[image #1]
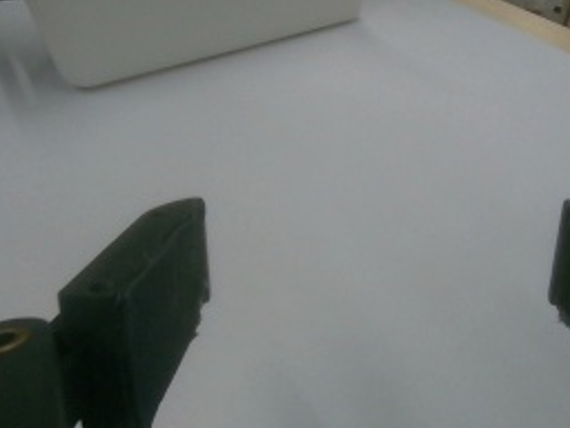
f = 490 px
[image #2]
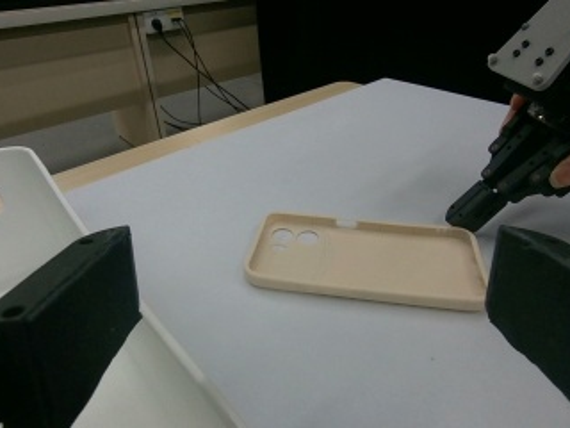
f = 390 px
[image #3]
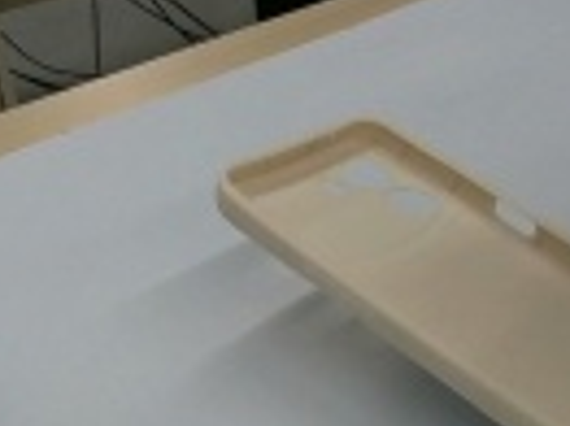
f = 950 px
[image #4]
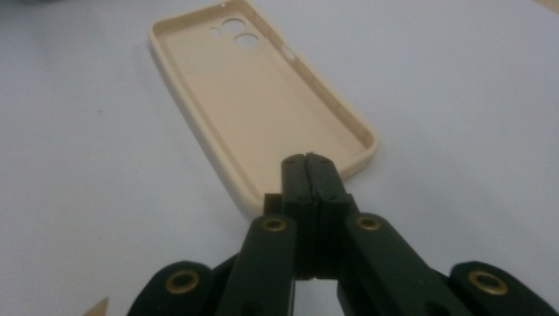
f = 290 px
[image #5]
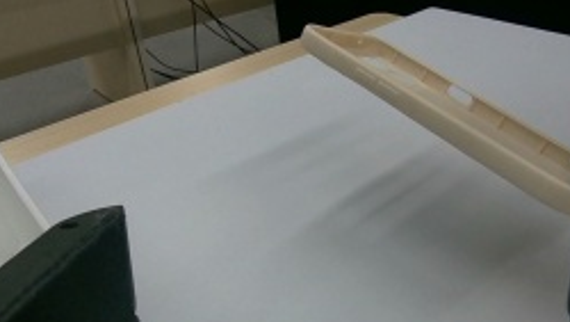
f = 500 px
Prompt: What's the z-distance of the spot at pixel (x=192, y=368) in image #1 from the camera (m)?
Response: 0.206

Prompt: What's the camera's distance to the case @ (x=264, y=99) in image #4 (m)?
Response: 0.184

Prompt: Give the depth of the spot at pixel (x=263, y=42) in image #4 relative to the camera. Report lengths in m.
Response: 0.212

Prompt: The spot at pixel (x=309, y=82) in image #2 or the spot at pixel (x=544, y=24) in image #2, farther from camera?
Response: spot at pixel (x=309, y=82) in image #2

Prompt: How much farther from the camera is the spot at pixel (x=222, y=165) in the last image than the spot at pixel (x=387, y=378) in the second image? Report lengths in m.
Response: 0.163

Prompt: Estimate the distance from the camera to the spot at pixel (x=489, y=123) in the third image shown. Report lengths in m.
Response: 0.457

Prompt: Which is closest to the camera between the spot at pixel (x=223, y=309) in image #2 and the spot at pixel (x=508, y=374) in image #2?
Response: spot at pixel (x=508, y=374) in image #2

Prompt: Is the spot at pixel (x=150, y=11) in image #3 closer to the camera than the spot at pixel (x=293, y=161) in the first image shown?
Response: no

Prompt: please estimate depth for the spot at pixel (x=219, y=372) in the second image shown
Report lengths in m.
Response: 0.214

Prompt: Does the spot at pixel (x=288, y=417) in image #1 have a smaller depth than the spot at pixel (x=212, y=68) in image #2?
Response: yes

